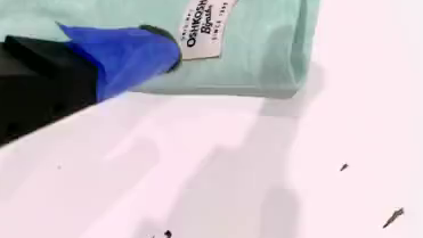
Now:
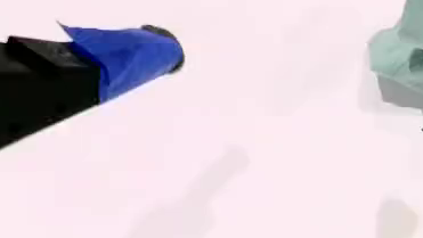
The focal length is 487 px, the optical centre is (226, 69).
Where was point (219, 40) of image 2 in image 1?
out of view
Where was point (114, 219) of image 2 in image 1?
out of view
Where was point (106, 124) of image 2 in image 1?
out of view
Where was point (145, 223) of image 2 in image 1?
out of view
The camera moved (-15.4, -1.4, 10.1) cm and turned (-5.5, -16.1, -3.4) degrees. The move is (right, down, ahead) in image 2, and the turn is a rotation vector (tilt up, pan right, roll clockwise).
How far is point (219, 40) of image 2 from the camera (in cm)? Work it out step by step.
Same point in image 1: out of view, so can't triangulate
Depth by eye ≈ 26.3 cm
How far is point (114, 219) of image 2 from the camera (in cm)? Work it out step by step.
Same point in image 1: out of view, so can't triangulate
Depth by eye ≈ 29.2 cm
